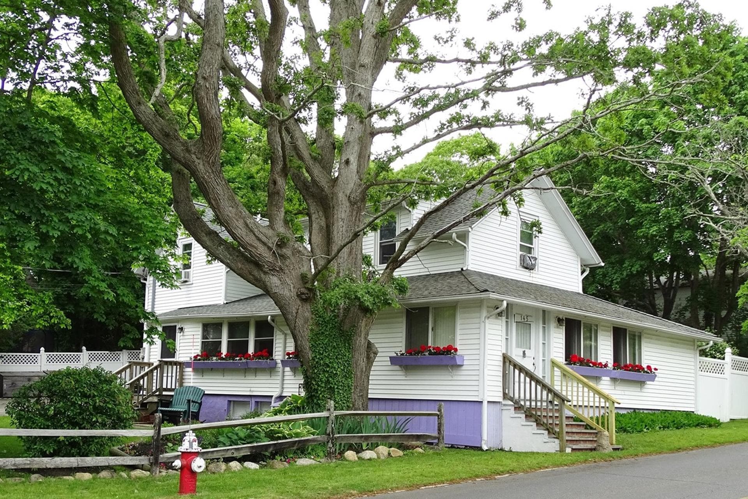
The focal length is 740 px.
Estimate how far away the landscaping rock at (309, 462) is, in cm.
1219.5
